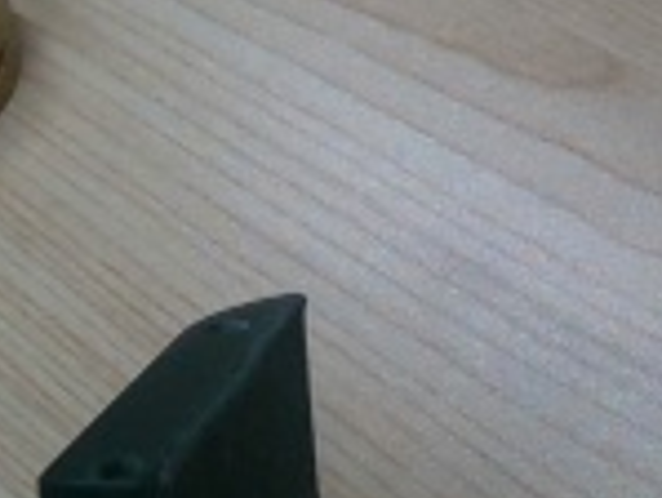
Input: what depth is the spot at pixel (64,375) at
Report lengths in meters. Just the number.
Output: 0.142
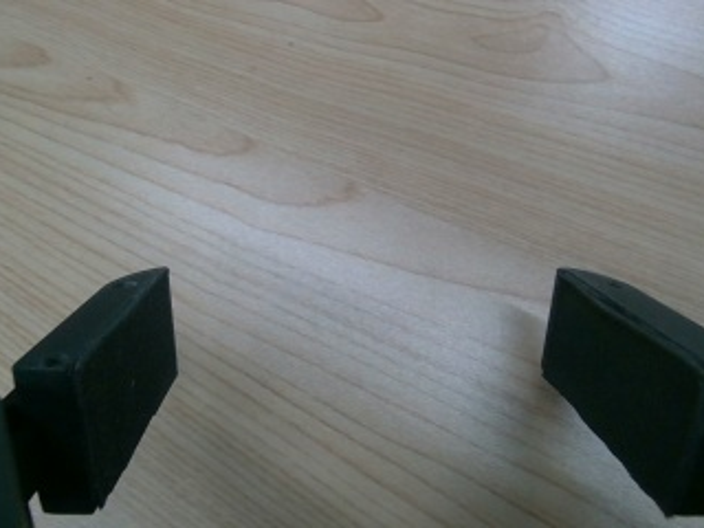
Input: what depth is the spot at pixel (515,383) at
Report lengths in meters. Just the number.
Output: 0.109
